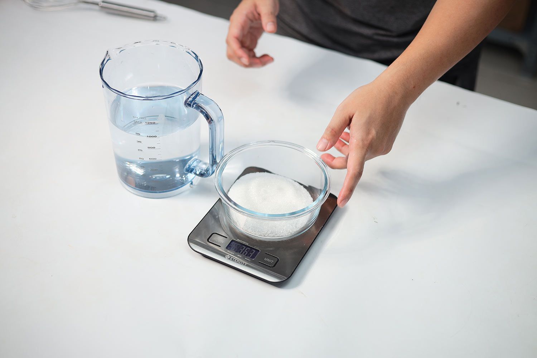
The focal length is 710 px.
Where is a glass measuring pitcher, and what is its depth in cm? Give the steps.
Pixel: (158, 116)
Edges: (143, 41), (174, 193)
Size in pixels = sqrt((174 - 143)**2 + (193 - 41)**2) = 155 px
Real size ~ 22.1 cm
Depth = focal length * real size / size in pixels = 710 * 22.1 / 155 = 101.2 cm
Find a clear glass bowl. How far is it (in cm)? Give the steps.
Pixel: (279, 165)
Edges: (216, 188), (329, 185)
Size in pixels = sqrt((329 - 216)**2 + (188 - 185)**2) = 113 px
Real size ~ 16.5 cm
Depth = focal length * real size / size in pixels = 710 * 16.5 / 113 = 103.7 cm
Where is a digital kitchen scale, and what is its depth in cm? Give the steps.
Pixel: (254, 248)
Edges: (188, 241), (311, 243)
Size in pixels = sqrt((311 - 188)**2 + (243 - 241)**2) = 123 px
Real size ~ 16.8 cm
Depth = focal length * real size / size in pixels = 710 * 16.8 / 123 = 97.0 cm
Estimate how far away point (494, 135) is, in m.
1.18
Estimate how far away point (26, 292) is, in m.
0.91
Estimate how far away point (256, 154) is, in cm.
108.2
